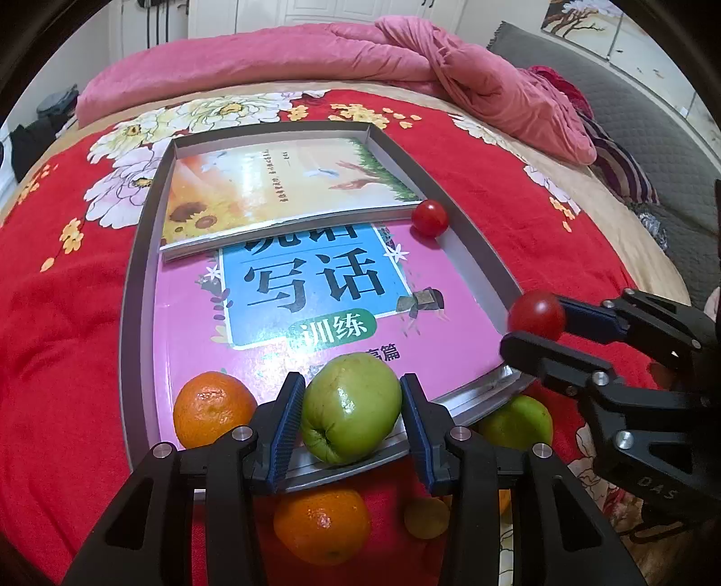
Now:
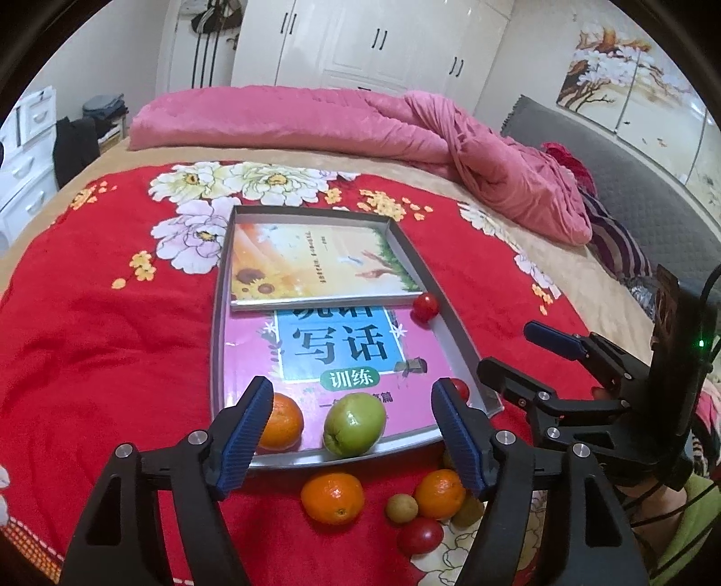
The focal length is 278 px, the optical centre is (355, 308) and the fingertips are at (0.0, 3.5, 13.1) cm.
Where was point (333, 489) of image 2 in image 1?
[320, 520]
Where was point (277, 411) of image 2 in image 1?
[210, 404]
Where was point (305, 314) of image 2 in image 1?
[261, 246]
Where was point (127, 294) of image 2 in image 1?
[53, 273]
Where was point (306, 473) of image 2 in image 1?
[278, 498]
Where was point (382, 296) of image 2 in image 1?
[368, 208]
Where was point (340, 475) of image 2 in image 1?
[331, 495]
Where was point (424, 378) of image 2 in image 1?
[441, 316]
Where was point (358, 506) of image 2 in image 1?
[358, 541]
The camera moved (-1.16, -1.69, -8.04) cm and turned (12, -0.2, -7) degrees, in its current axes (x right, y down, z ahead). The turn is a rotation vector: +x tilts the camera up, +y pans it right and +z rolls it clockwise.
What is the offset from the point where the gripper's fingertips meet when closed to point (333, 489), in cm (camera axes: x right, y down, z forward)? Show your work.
Same point in image 1: (320, 520)
Lens distortion: large, but it has little effect on this depth
With the camera's turn undone = (320, 520) rotated by (-12, 0.2, 7) degrees = (278, 623)
Disparity in y = 623 - 489 = 134 px
Pixels from centre = 623 - 308 = 315 px
Depth = (focal length * move down - pixels from centre * move ahead) / disparity = (278 * (-1.69) - 315 * (-8.04)) / 134 = (-469.82 - (-2532.6)) / 134 = 2062.78 / 134 = 15.4 cm
Right of the camera ~ -1.4 cm
Down from the camera ~ 11.9 cm
Offset = (right, down, depth) - fingertips = (-1.4, 11.9, 15.4) - (0.0, 3.5, 13.1) = (-1.4, 8.4, 2.3) cm
Between the fingers? no
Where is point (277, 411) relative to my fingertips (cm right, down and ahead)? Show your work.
Same point in image 1: (210, 404)
Lens distortion: too large to triangulate
Estimated depth ~ 16.3 cm
Right of the camera ~ -4.9 cm
Down from the camera ~ 6.5 cm
Offset = (right, down, depth) - fingertips = (-4.9, 6.5, 16.3) - (0.0, 3.5, 13.1) = (-4.9, 3.0, 3.2) cm
Between the fingers? no
